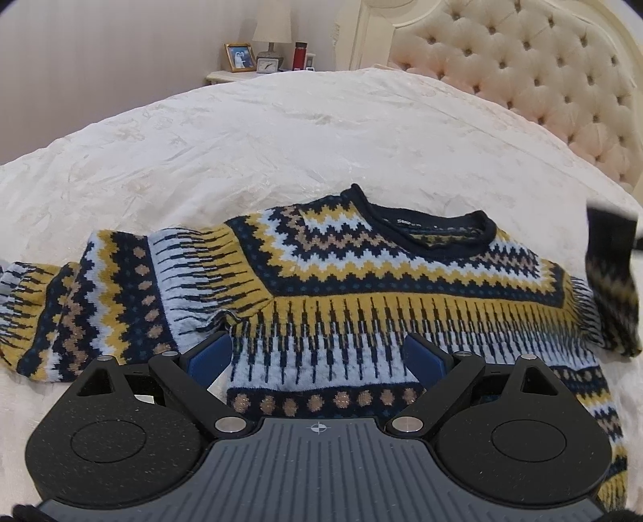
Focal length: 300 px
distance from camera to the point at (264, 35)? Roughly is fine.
109 cm.
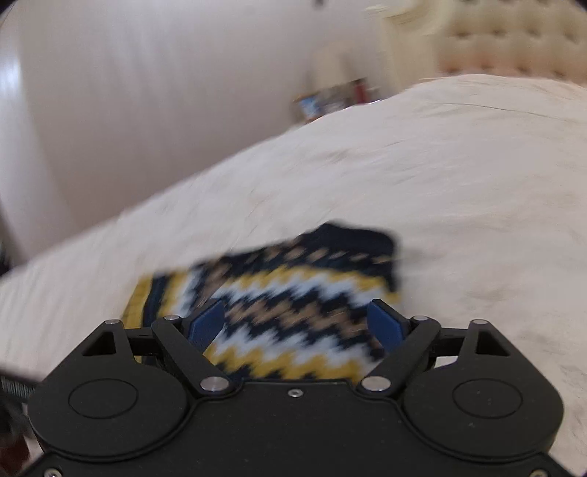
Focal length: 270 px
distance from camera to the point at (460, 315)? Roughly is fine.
15 cm.
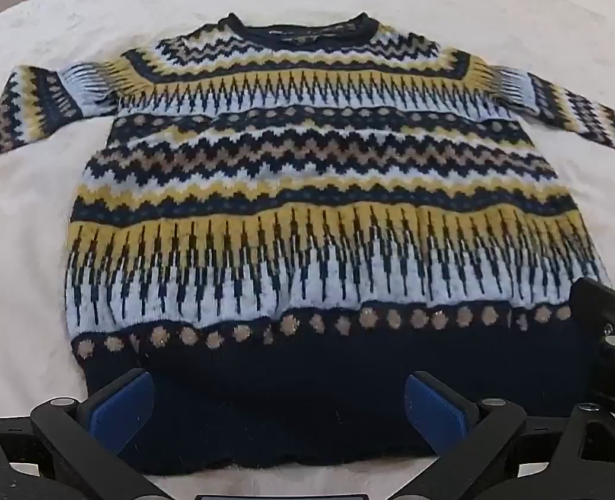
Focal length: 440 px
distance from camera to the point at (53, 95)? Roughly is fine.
38 cm.
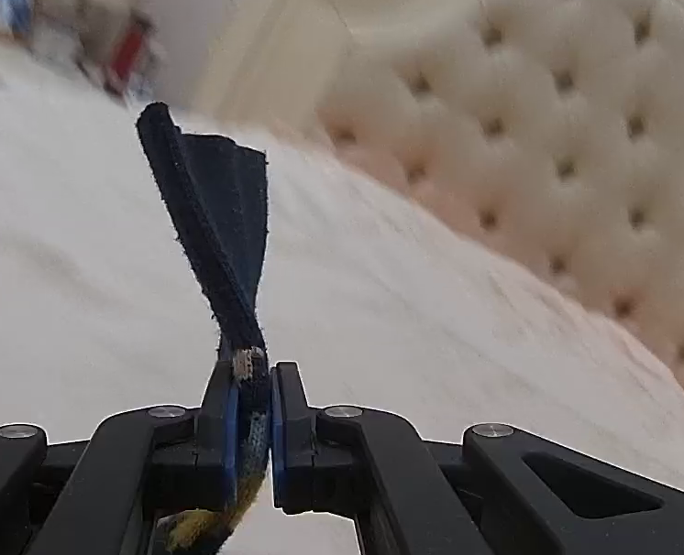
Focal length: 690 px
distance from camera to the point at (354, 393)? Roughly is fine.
61 cm.
